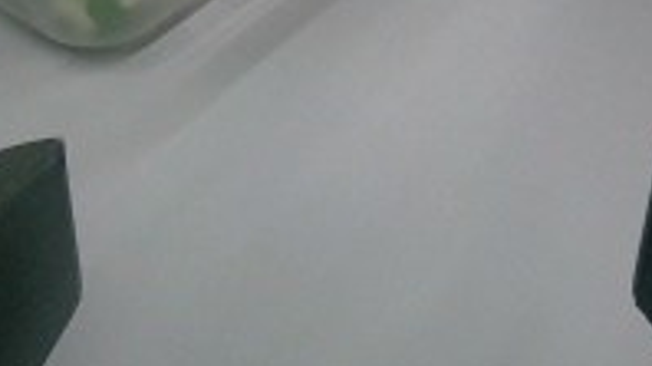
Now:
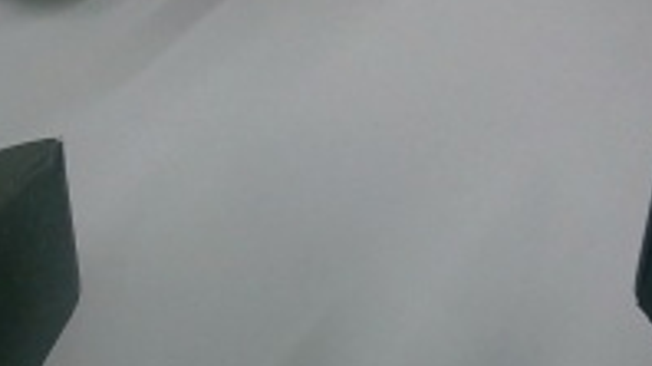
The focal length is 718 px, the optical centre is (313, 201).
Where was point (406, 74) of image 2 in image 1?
[435, 137]
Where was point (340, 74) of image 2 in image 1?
[372, 136]
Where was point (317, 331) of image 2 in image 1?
out of view
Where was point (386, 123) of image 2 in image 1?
[415, 185]
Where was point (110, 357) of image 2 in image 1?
out of view
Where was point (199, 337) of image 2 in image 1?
out of view
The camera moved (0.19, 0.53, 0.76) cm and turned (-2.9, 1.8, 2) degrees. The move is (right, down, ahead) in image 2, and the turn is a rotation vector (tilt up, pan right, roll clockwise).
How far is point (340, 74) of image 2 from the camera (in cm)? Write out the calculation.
Same point in image 1: (372, 136)
Lens distortion: small
With the camera's turn undone = (372, 136) rotated by (2.9, -1.8, -2) degrees = (347, 98)
Parallax in y = 98 - 74 = 24 px
Pixels from centre = 98 - 201 = -103 px
Depth = (focal length · move down - pixels from centre · move ahead) / parallax = (718 · 0.53 - (-103) · 0.76) / 24 = (380.54 - (-78.28)) / 24 = 458.82 / 24 = 19.1 cm
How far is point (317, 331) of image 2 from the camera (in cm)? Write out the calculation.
Same point in image 1: out of view, so can't triangulate
Estimated depth ≈ 14.5 cm
